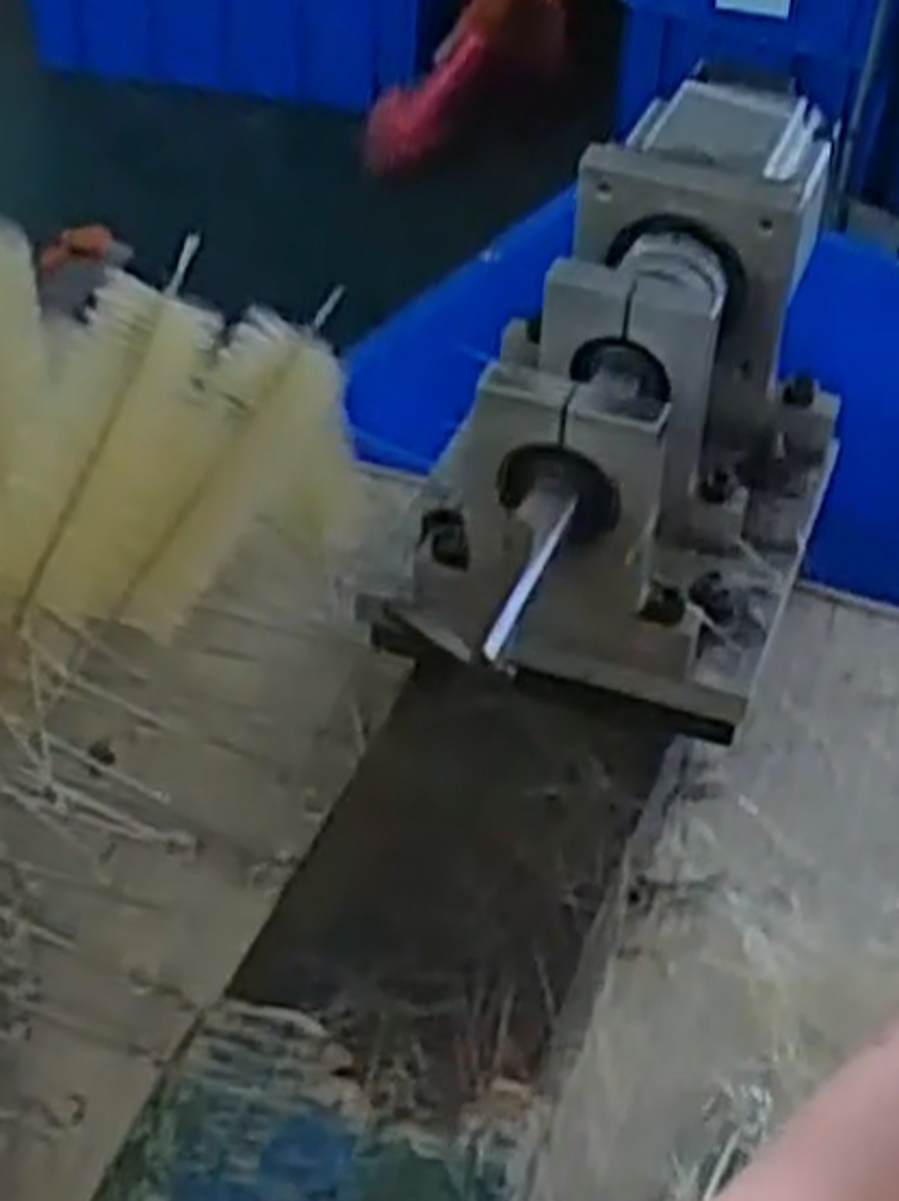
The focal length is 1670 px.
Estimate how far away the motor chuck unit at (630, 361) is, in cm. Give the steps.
Endpoints: (781, 89), (548, 676)
True size ≈ 23.7 cm
Size in the image = √((781 − 548)² + (676 − 89)²) = 632 px
Distance = focal length × true size ÷ size in the image = 1670 × 23.7 ÷ 632 = 62.6 cm
